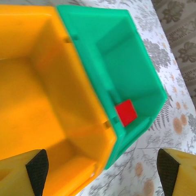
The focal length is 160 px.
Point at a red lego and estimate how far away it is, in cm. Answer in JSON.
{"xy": [126, 112], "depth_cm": 23.5}
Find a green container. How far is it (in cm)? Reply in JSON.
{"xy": [130, 57], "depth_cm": 23.0}
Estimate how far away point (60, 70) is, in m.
0.162
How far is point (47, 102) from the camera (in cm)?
19.9
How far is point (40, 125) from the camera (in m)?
0.186
